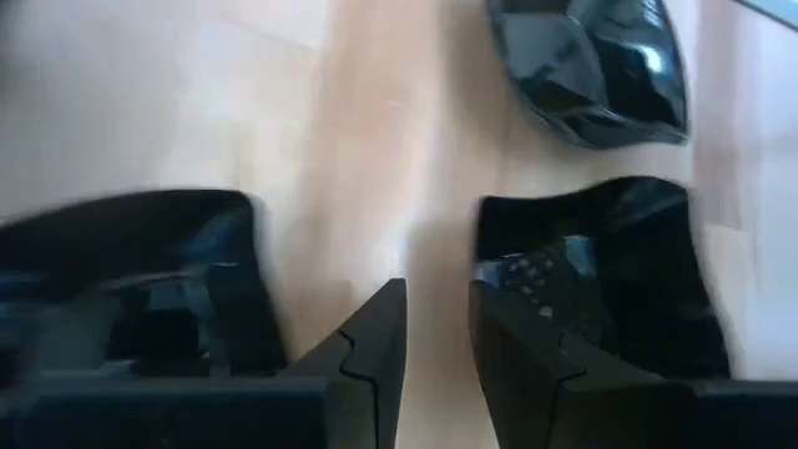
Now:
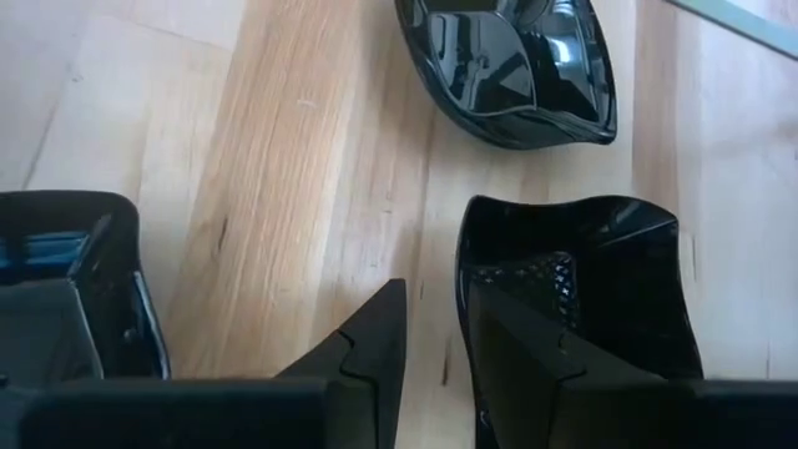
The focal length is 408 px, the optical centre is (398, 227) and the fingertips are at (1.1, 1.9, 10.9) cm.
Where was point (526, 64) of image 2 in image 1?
[598, 69]
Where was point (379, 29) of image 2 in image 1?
[460, 31]
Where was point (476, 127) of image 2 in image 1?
[549, 127]
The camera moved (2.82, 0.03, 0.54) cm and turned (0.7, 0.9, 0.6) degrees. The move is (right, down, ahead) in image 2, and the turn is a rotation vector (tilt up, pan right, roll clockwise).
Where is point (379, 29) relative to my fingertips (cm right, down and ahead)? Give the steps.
Same point in image 1: (460, 31)
Lens distortion: small
Corrected for the turn = (460, 31) rotated by (-0.7, -0.9, -0.6) degrees = (451, 37)
Parallax in x = 451 - 379 = 72 px
Pixels from centre = 451 - 398 = 53 px
Depth = (focal length × move right - pixels from centre × move ahead) / parallax = (408 × 2.82 - 53 × 0.54) / 72 = (1150.56 - 28.62) / 72 = 1121.94 / 72 = 15.6 cm
Right of the camera = (x - centre x) × depth / focal length = (379 - 398) × 15.6 / 408 = -0.7 cm
Down from the camera = (y - centre y) × depth / focal length = (29 - 227) × 15.6 / 408 = -7.6 cm
From the fingertips = (right, down, depth) - fingertips = (-0.7, -7.6, 15.6) - (1.1, 1.9, 10.9) = (-1.8, -9.5, 4.7) cm
Between the fingers? no
